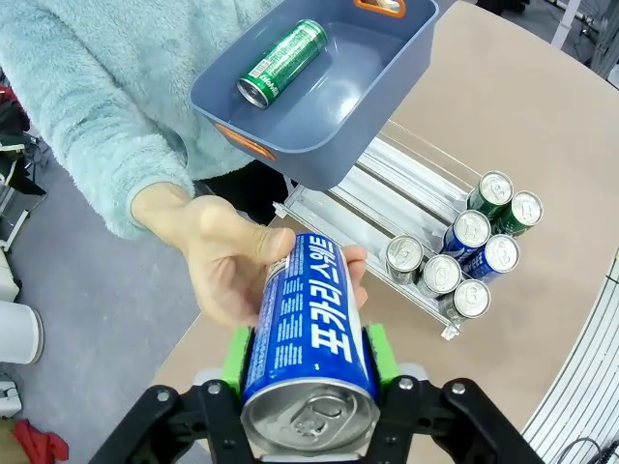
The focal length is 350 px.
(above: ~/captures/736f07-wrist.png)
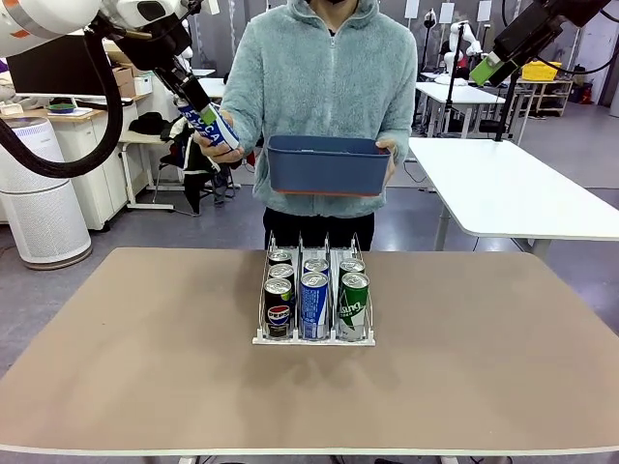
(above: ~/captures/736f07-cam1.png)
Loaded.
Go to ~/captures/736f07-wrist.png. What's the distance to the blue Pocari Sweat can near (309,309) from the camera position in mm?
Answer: about 134 millimetres
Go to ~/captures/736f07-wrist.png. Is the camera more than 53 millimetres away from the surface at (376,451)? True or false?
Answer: true
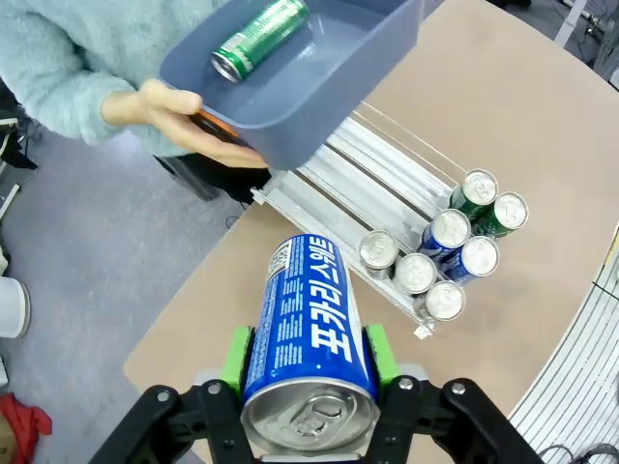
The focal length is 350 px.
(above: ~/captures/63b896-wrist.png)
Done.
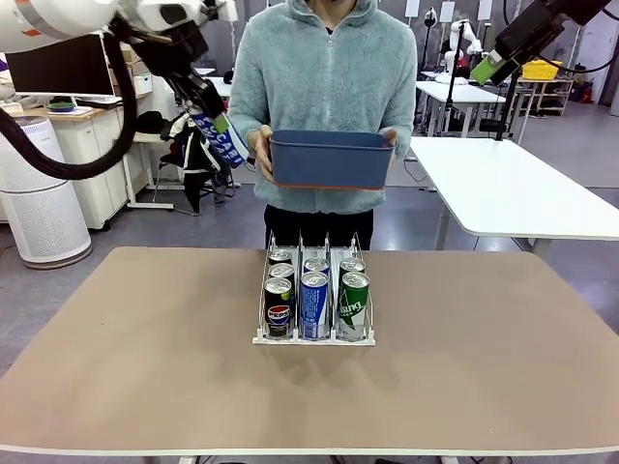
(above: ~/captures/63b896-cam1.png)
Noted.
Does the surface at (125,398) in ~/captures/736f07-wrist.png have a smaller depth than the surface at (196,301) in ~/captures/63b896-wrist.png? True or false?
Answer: false
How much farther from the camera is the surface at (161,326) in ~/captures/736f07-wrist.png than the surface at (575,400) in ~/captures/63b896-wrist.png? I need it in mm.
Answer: 987 millimetres
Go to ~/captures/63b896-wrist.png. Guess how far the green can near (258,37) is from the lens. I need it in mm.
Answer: about 368 millimetres
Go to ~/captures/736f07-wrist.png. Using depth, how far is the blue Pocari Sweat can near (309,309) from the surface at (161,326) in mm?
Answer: about 1640 millimetres
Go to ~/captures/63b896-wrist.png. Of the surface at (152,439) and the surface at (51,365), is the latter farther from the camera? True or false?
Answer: true
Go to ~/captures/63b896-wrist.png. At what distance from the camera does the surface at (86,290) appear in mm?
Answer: about 1605 millimetres
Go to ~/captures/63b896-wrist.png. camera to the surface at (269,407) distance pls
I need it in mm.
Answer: about 104 millimetres
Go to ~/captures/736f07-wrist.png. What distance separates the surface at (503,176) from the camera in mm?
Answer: about 442 millimetres
